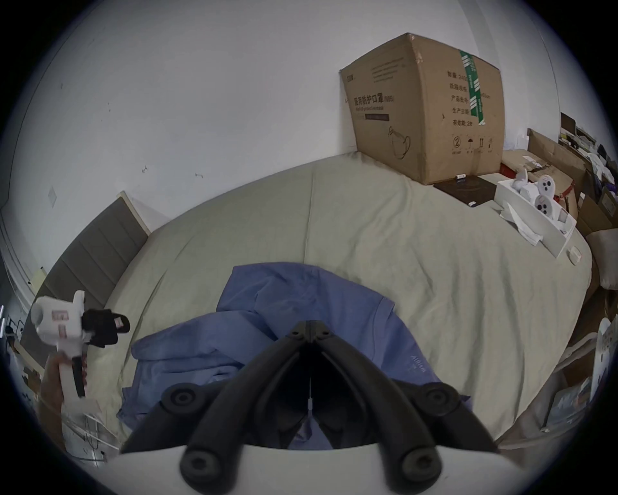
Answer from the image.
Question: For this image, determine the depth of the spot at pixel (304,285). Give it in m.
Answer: approximately 0.29 m

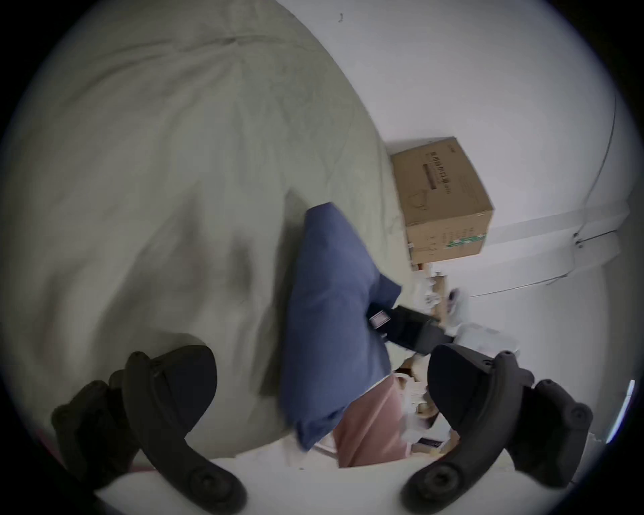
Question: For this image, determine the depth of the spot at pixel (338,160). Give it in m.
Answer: approximately 0.30 m

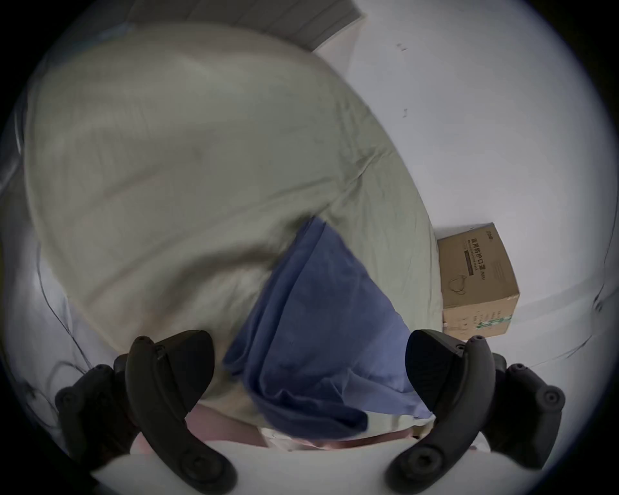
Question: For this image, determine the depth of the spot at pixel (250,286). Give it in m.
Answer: approximately 0.12 m

